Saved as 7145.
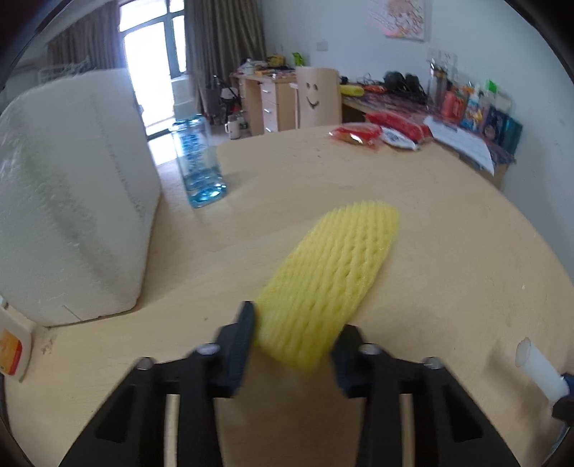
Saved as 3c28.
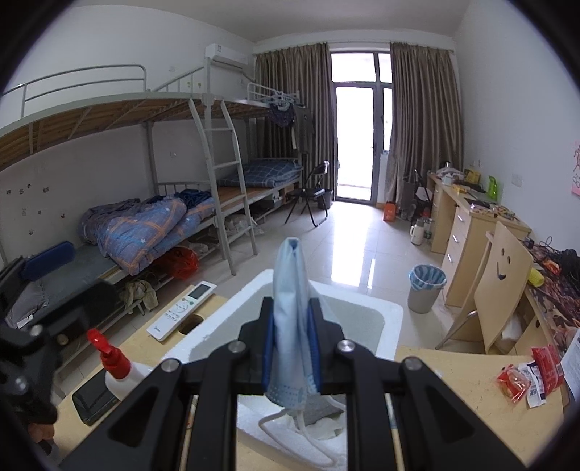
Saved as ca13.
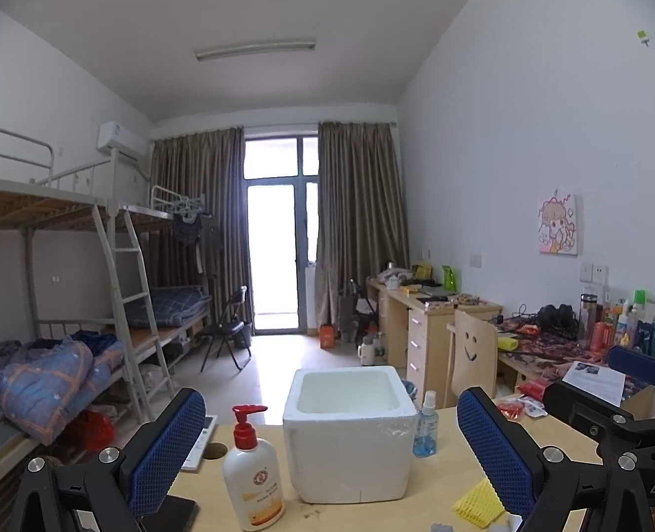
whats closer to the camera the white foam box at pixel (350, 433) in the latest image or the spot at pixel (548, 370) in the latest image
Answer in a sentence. Between the white foam box at pixel (350, 433) in the latest image and the spot at pixel (548, 370) in the latest image, the lens is nearest to the white foam box at pixel (350, 433) in the latest image.
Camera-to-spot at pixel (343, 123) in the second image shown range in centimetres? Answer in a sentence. The depth of the spot at pixel (343, 123) in the second image shown is 298.4cm.
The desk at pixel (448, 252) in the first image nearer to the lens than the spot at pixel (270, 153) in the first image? Yes.
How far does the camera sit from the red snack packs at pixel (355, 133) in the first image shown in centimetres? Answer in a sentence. The camera sees the red snack packs at pixel (355, 133) in the first image shown at a depth of 28.3cm.
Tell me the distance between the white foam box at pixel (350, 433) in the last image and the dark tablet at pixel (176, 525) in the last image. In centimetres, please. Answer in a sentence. The white foam box at pixel (350, 433) in the last image and the dark tablet at pixel (176, 525) in the last image are 28.3cm apart.
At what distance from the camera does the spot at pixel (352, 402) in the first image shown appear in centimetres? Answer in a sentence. Relative to the camera, the spot at pixel (352, 402) in the first image shown sits at a depth of 9.3cm.
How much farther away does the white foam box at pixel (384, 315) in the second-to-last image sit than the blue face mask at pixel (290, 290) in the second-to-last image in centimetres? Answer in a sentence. Seen from the camera, the white foam box at pixel (384, 315) in the second-to-last image lies further off than the blue face mask at pixel (290, 290) in the second-to-last image by about 8.9cm.
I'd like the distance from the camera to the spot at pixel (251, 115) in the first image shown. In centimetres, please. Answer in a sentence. The depth at the spot at pixel (251, 115) in the first image shown is 193.1cm.
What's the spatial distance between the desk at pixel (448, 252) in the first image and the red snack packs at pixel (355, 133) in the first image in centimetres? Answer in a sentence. The distance from the desk at pixel (448, 252) in the first image to the red snack packs at pixel (355, 133) in the first image is 21.8cm.
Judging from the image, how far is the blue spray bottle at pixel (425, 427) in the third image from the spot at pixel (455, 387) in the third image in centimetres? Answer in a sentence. Taking depth into account, the blue spray bottle at pixel (425, 427) in the third image and the spot at pixel (455, 387) in the third image are 94.9cm apart.
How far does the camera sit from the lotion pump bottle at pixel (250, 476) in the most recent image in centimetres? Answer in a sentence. The lotion pump bottle at pixel (250, 476) in the most recent image is at a depth of 28.3cm.
